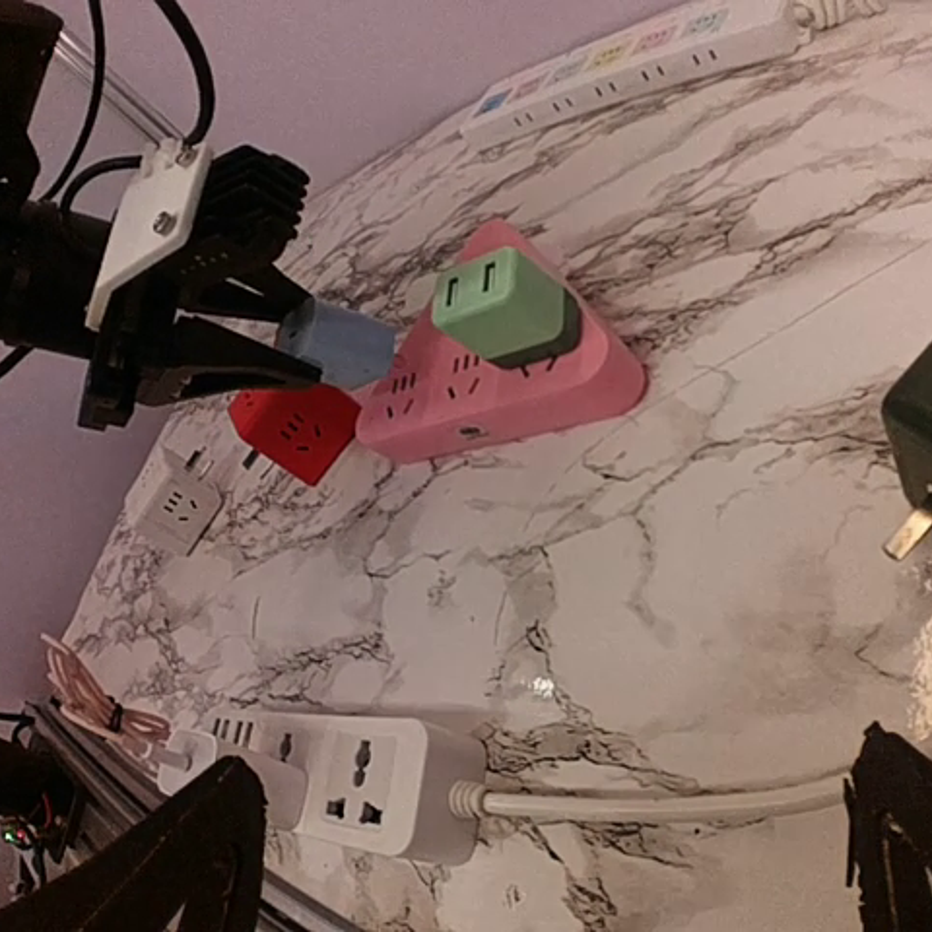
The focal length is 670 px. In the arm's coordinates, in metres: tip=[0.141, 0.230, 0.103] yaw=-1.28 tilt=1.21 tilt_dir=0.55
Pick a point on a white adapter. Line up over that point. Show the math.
White adapter: pixel (171, 503)
Spot straight below the gripper: (754, 839)
Offset right in the picture: about -0.370 m
Offset up in the picture: about 0.239 m
Picture right, in the arm's axes = (cos(yaw), sin(yaw)) = (cos(-1.28), sin(-1.28)) = (0.287, -0.958)
Picture up, in the arm's axes = (-sin(yaw), cos(yaw)) = (0.958, 0.287)
Move = offset right * picture right + offset up * picture up = -0.370 * (0.287, -0.958) + 0.239 * (0.958, 0.287) = (0.123, 0.423) m
Target = tip + move = (0.141, 0.230) + (0.123, 0.423) = (0.264, 0.653) m
Length of the move = sqrt(0.123^2 + 0.423^2) = 0.441 m
Already lined up (within 0.02 m)? 0.441 >= 0.02, so no
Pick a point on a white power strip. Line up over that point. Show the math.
White power strip: pixel (709, 37)
Spot straight below the gripper: (754, 839)
Offset right in the picture: about 0.089 m, after correcting for the viewing angle (in raw pixels, the point is left of the landing spot)
Offset up in the picture: about 0.431 m
Picture right, in the arm's axes = (cos(yaw), sin(yaw)) = (cos(-1.28), sin(-1.28)) = (0.287, -0.958)
Picture up, in the arm's axes = (-sin(yaw), cos(yaw)) = (0.958, 0.287)
Move = offset right * picture right + offset up * picture up = 0.089 * (0.287, -0.958) + 0.431 * (0.958, 0.287) = (0.438, 0.038) m
Target = tip + move = (0.141, 0.230) + (0.438, 0.038) = (0.579, 0.268) m
Length of the move = sqrt(0.438^2 + 0.038^2) = 0.440 m
Already lined up (within 0.02 m)? 0.440 >= 0.02, so no
